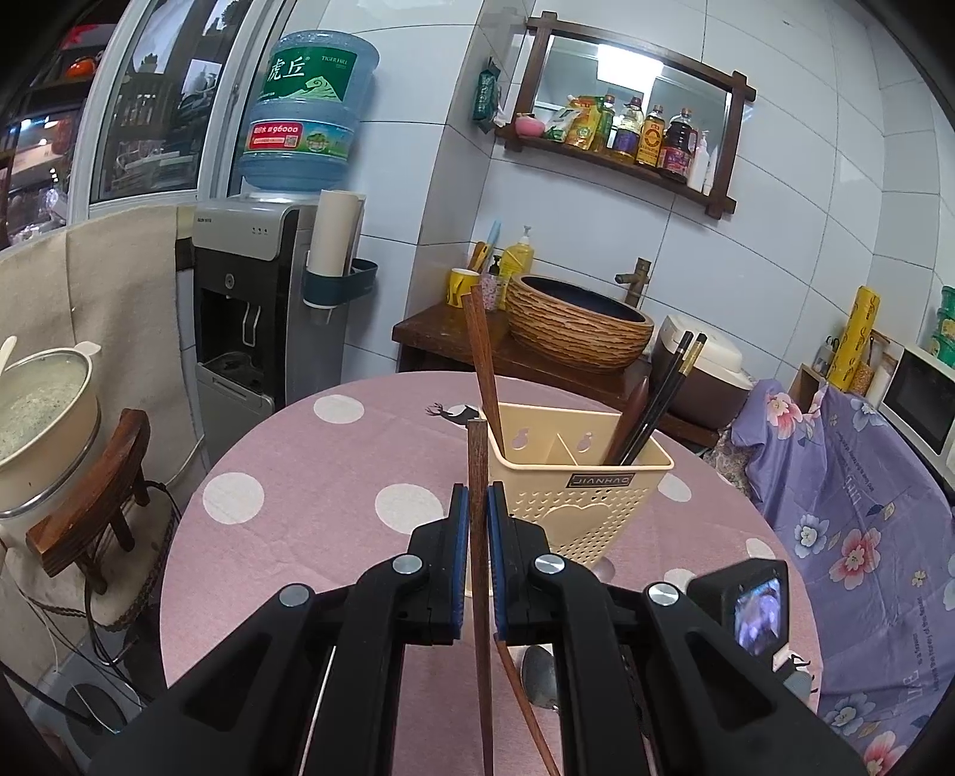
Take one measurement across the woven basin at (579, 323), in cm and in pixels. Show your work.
Actual span ~ 34.3 cm
Edges: (505, 300), (642, 352)
Span in pixels = sqrt((642 - 505)**2 + (352 - 300)**2) = 147 px
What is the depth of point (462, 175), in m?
0.851
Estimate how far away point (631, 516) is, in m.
0.267
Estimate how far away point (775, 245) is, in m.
0.833
